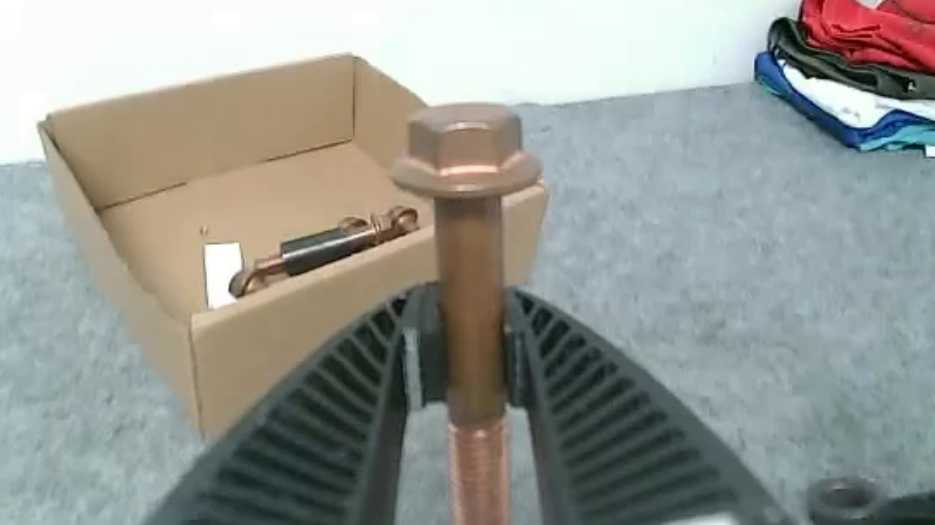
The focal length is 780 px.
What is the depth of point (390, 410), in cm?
10.3
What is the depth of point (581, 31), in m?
0.61
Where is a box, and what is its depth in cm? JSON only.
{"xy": [259, 159], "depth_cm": 46.0}
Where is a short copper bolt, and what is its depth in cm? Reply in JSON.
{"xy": [465, 159], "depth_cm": 11.0}
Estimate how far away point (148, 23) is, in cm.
47.2
